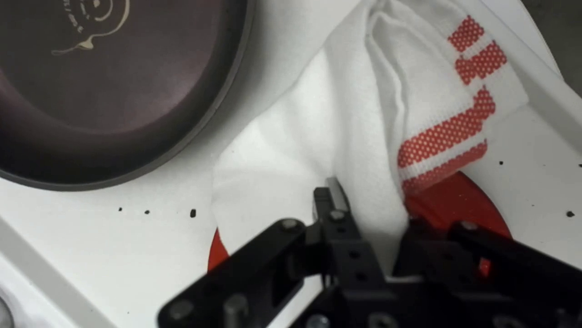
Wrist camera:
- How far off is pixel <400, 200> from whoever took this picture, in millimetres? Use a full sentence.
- Along the camera's viewing axis, pixel <400, 200> is 132 mm out.
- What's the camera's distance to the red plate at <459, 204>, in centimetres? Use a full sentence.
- The depth of the red plate at <459, 204> is 26.7 cm.
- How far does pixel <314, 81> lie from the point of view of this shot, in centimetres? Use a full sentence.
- The depth of pixel <314, 81> is 15.3 cm.
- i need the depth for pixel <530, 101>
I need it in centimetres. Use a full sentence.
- Measured from the camera, pixel <530, 101> is 26.8 cm away.
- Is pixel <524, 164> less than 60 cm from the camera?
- yes
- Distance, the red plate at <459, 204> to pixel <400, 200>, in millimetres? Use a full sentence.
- The vector from the red plate at <459, 204> to pixel <400, 200> has a length of 164 mm.
